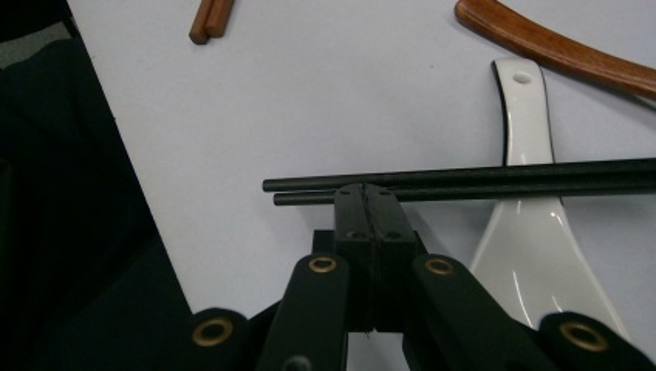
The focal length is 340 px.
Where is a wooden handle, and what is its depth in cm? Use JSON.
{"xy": [559, 53], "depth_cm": 13.0}
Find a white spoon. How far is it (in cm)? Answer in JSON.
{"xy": [529, 266], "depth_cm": 8.4}
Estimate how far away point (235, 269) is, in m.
0.119
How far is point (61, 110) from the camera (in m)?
0.290
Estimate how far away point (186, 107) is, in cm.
15.6
